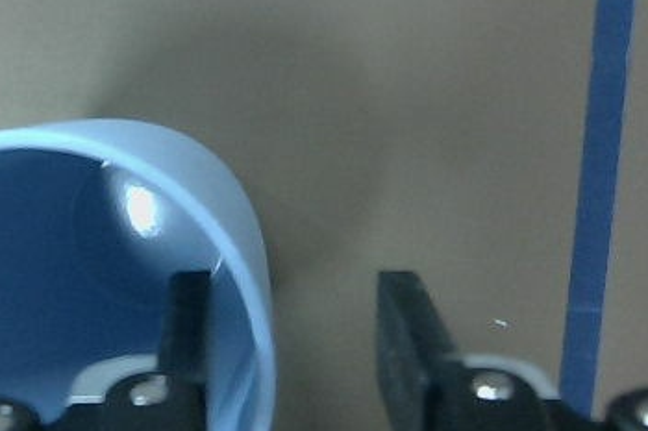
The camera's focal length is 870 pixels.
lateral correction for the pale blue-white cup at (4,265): Left
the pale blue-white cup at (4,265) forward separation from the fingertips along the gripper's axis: 0.05 meters
